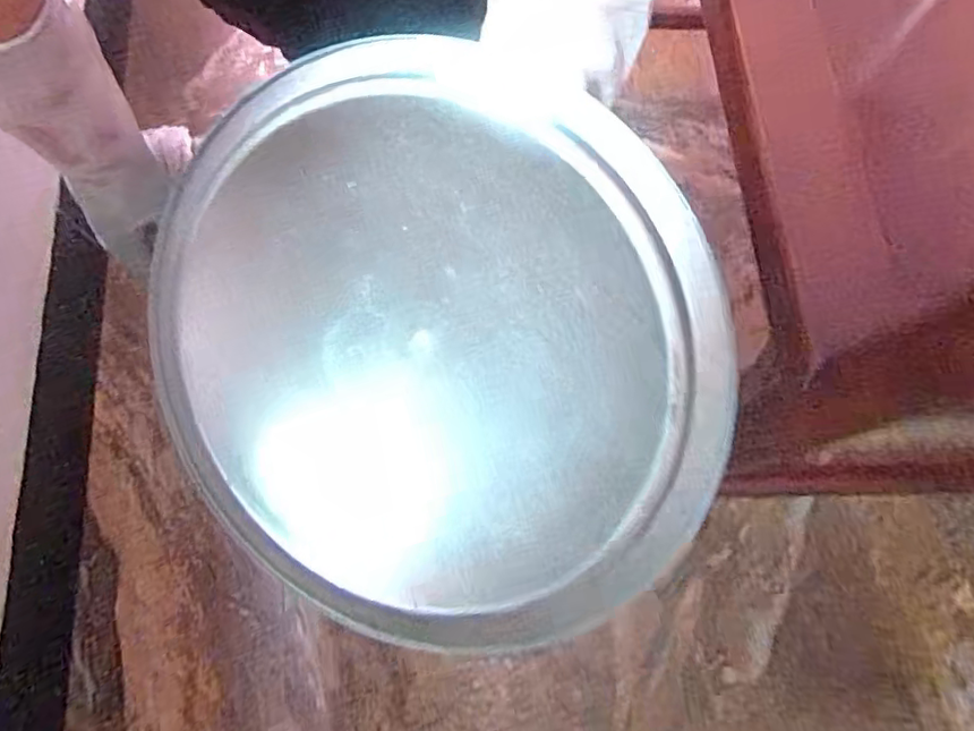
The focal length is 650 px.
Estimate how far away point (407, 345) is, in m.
0.279
